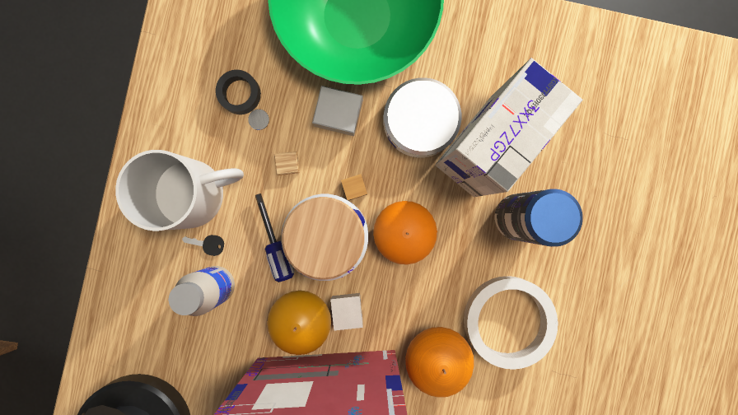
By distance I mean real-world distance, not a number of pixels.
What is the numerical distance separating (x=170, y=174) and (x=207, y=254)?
0.332 feet

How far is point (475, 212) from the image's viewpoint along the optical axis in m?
0.650

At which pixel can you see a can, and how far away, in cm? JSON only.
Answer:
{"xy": [422, 117], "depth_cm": 61.6}

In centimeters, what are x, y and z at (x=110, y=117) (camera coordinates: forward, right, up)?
(125.9, -57.2, 20.0)

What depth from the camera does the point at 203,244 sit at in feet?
2.119

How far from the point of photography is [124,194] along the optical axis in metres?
0.563

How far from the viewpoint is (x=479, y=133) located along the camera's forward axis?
19.31 inches

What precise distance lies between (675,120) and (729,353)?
273 mm

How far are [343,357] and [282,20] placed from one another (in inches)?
14.64

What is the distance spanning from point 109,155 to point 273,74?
76.5 cm

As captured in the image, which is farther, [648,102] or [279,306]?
[648,102]

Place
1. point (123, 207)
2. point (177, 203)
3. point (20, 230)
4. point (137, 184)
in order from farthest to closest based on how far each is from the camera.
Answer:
point (20, 230)
point (177, 203)
point (137, 184)
point (123, 207)

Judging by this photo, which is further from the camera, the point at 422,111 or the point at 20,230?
the point at 20,230

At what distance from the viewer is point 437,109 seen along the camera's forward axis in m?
0.616

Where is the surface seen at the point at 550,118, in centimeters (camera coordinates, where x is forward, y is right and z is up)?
(49.1, 15.7, 7.7)

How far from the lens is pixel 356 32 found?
0.648 metres

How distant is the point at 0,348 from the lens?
1.194 m

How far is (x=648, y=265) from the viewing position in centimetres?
64.9

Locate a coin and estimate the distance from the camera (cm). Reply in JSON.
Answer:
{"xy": [259, 119], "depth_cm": 64.9}

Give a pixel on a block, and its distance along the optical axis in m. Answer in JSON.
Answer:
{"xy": [354, 187], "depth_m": 0.627}
